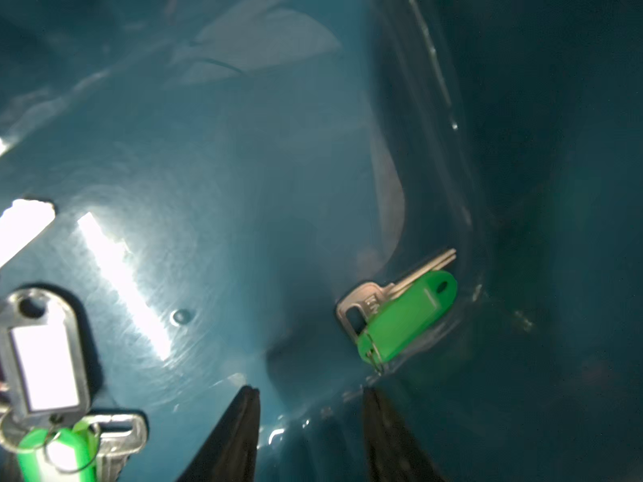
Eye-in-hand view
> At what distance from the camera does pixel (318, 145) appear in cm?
8.8
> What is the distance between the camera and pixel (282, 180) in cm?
8.8
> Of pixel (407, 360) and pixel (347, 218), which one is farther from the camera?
pixel (407, 360)
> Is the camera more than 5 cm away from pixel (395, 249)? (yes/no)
Yes.
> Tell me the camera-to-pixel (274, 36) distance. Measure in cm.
7.6
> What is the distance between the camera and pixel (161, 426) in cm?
10.4
